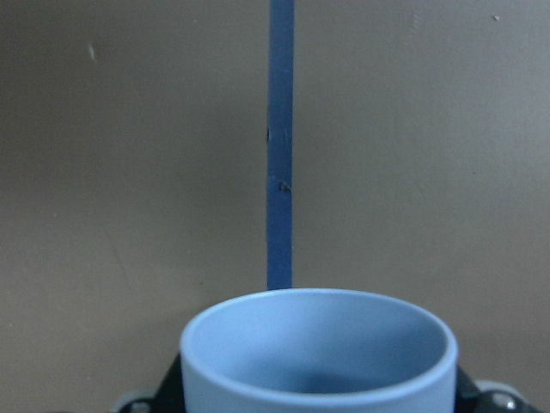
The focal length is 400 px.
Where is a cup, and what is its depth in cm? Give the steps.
Location: (304, 350)
Edge pixels: (180, 350), (457, 350)
Span in the image = 457 − 180 = 277 px
Physical span ≈ 10.2 cm
Distance from the camera = focal length × physical span ÷ span in the image = 400 × 10.2 ÷ 277 = 14.7 cm
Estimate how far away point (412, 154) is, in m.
0.169
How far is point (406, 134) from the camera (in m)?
0.169
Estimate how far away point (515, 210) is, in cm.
17.3
